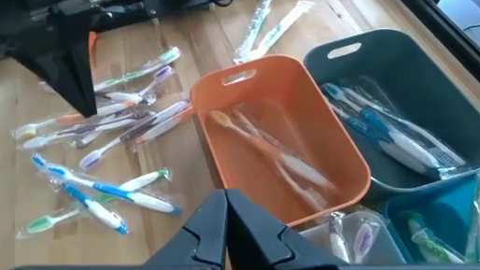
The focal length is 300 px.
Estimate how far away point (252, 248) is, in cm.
7.0
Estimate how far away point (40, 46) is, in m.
0.21
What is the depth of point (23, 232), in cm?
38.8
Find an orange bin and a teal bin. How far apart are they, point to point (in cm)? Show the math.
Orange bin: at (267, 85), depth ≈ 41.5 cm
Teal bin: at (390, 59), depth ≈ 40.5 cm
Difference across the image ≈ 16.8 cm
Depth difference = 41.5 − 40.5 = 1.0 cm
Total distance = √(difference across the image² + depth difference²) = √(16.8² + 1.0²) = 16.8 cm
